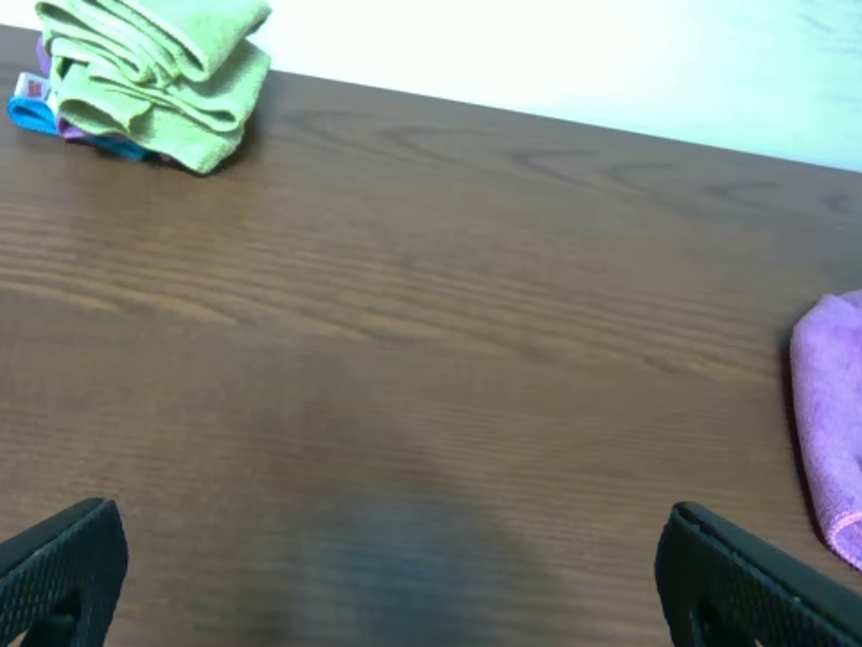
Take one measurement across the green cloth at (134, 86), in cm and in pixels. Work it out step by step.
Physical size ~ 13.8 cm
Endpoints: (52, 86), (259, 86)
Size in the image = 259 - 52 = 207 px
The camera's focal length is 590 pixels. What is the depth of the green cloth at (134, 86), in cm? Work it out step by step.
Distance = focal length * physical size / size in the image = 590 * 13.8 / 207 = 39.3 cm
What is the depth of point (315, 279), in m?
0.354
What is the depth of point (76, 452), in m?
0.246
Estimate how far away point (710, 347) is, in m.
0.375
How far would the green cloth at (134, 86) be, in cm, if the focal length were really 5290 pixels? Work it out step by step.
Distance = focal length * physical size / size in the image = 5290 * 13.8 / 207 = 352.7 cm
